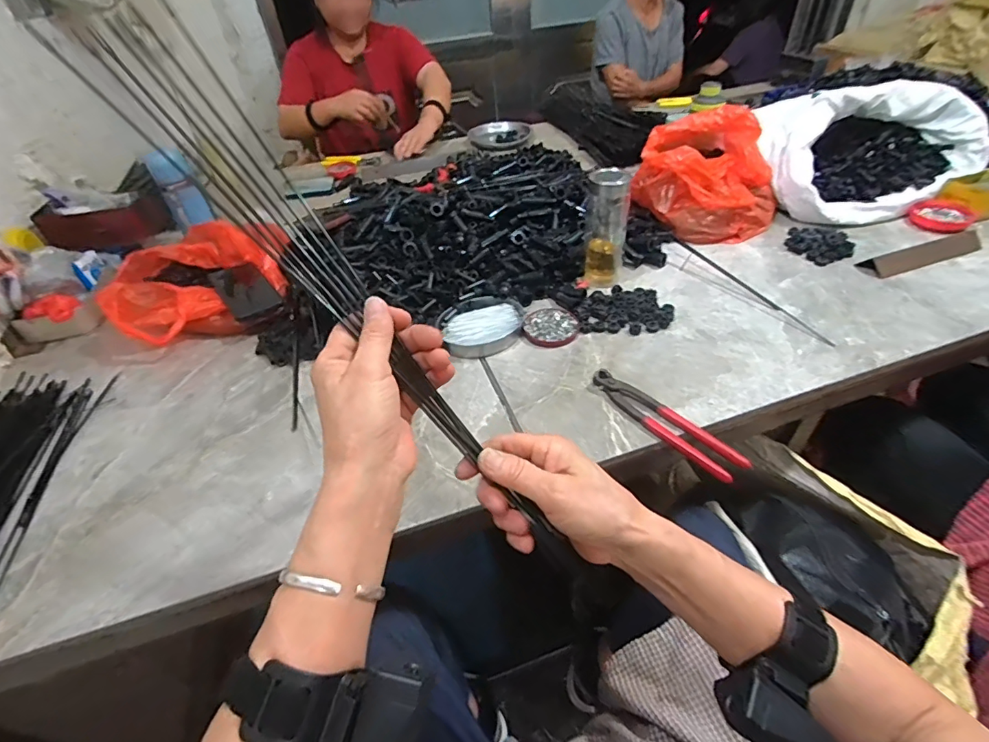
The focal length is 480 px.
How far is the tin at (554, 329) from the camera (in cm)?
72.7
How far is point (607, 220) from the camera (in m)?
0.74
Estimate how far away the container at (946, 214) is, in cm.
87.7
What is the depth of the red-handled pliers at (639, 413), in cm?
57.7
